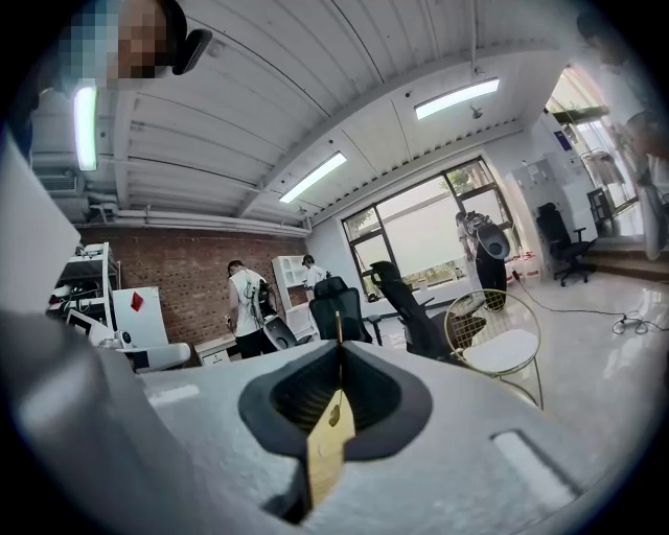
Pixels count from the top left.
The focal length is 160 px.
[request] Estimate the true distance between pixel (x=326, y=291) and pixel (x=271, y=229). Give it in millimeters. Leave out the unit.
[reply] 2413
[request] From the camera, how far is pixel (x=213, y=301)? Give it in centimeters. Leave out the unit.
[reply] 219.2
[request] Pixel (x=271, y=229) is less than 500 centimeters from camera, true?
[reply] Yes
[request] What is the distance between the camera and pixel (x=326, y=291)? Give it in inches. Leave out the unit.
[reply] 64.1
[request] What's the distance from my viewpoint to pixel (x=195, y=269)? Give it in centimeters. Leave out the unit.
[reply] 208.8
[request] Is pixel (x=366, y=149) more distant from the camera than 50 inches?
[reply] Yes
